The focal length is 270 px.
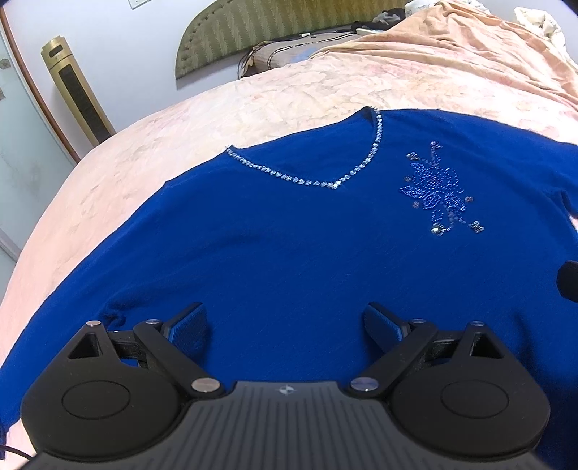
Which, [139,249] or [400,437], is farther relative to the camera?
[139,249]

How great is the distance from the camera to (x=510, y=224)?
145mm

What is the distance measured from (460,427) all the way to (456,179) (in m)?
0.200

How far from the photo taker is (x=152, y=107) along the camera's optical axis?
1.180m

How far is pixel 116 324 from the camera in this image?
172 mm

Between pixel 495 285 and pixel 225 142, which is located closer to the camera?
pixel 495 285

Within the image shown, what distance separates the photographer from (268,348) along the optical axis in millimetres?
140

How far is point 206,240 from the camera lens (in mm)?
205

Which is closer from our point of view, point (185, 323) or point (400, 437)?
point (400, 437)

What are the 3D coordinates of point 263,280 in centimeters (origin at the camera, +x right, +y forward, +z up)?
(-1.4, 17.1, -2.6)

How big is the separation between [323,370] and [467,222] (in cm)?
13.7

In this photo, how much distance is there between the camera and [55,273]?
0.842 ft

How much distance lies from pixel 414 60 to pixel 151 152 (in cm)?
51.2

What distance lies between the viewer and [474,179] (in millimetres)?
180

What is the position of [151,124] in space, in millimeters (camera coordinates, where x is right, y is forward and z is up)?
(-300, 515, 259)

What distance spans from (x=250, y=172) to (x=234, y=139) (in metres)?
0.105

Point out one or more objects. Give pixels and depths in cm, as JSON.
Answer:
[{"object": "beaded flower motif", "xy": [437, 195], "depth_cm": 18.0}, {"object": "gold tower fan", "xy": [78, 94], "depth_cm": 79.4}, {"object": "royal-blue knit sweater", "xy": [289, 246], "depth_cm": 18.4}, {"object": "bed", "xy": [253, 105], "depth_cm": 40.1}]

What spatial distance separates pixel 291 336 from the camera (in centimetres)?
14.2
